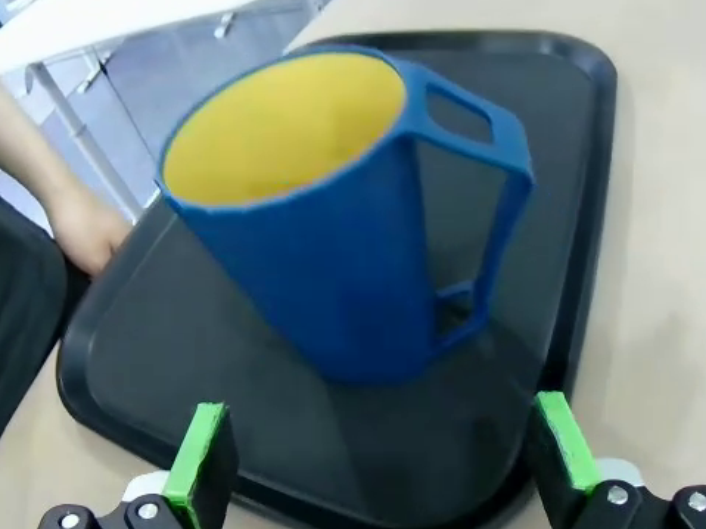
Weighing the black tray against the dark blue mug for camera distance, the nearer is the dark blue mug.
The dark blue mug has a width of 3.6 in.
